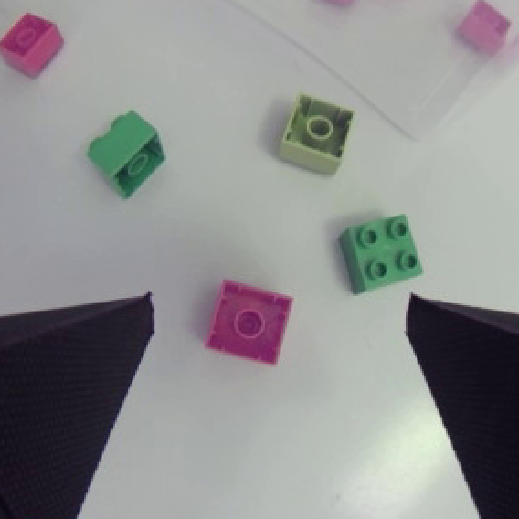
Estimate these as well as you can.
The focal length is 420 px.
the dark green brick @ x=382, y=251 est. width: 0.034 m
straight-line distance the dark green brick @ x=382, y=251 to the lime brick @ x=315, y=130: 0.071 m
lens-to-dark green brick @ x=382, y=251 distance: 0.193 m
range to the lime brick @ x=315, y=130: 0.215 m
